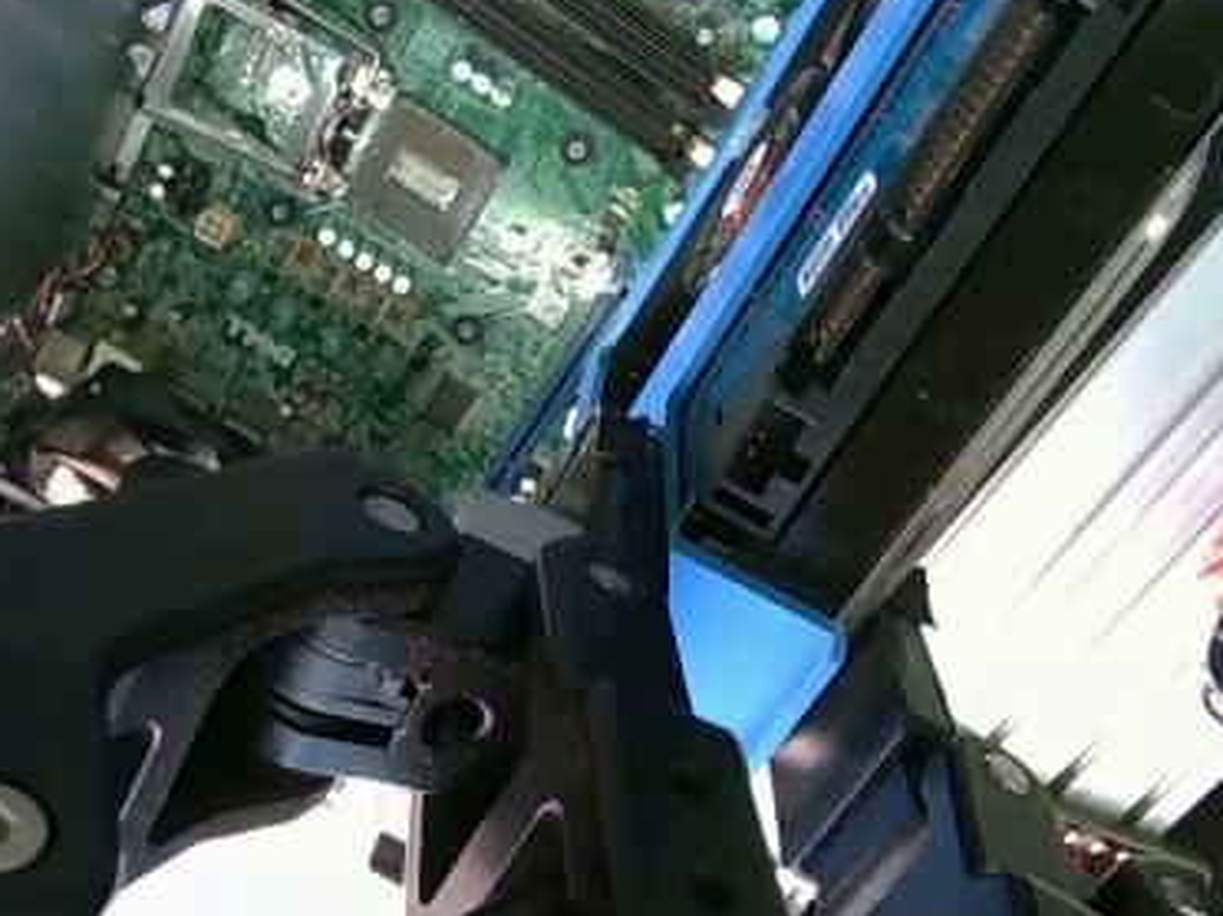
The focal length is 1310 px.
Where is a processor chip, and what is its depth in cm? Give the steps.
Location: (423, 182)
Endpoints: (374, 146), (478, 216)
Apparent size = √((478 − 374)² + (216 − 146)²) = 125 px
Physical size ≈ 4.1 cm
Depth = focal length × physical size ÷ apparent size = 1310 × 4.1 ÷ 125 = 43.0 cm
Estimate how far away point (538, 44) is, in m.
0.417
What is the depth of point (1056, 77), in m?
0.129
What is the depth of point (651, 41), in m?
0.414
